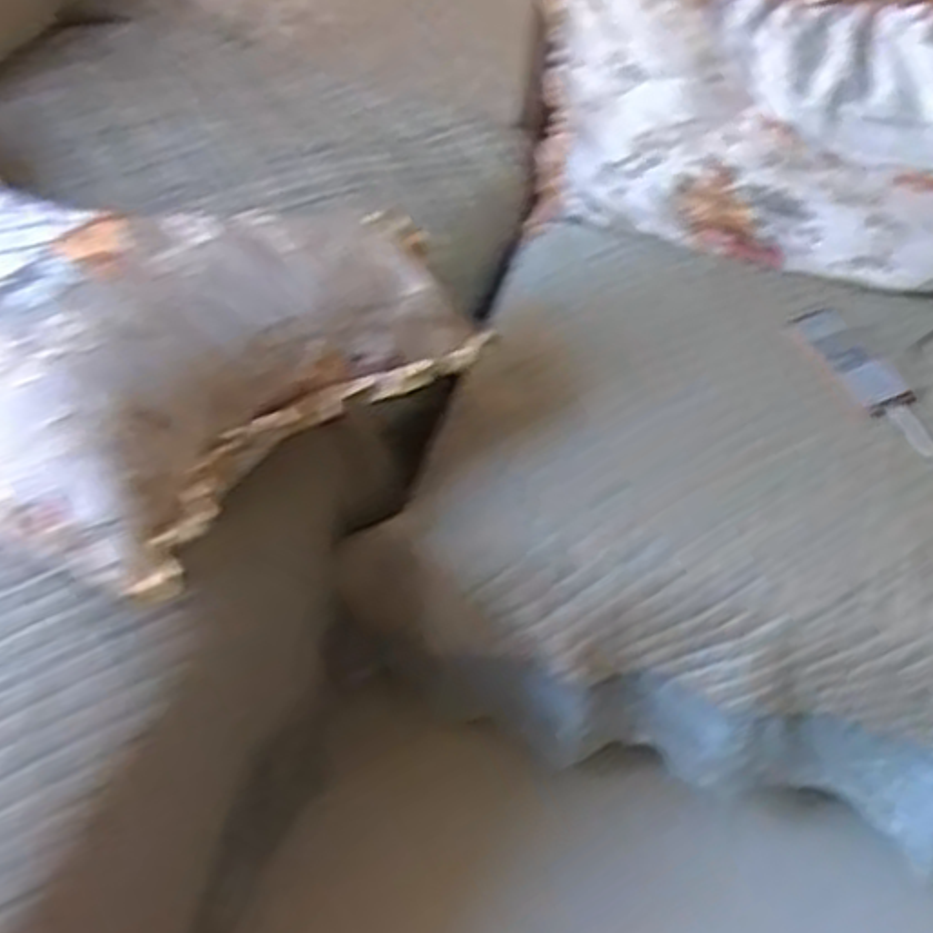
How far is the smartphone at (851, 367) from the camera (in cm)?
144.4
